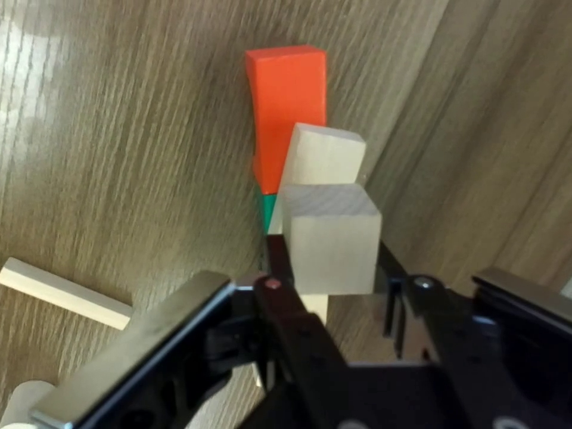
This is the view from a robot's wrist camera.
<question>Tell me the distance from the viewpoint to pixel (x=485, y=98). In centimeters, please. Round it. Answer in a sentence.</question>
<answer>Seen from the camera, pixel (x=485, y=98) lies at a depth of 23 centimeters.</answer>
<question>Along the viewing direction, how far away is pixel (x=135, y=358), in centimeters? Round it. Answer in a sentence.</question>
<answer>The estimated depth of pixel (x=135, y=358) from the camera is 9 centimeters.</answer>
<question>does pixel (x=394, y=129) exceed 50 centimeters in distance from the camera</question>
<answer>no</answer>
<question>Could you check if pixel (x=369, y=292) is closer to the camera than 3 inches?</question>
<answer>no</answer>
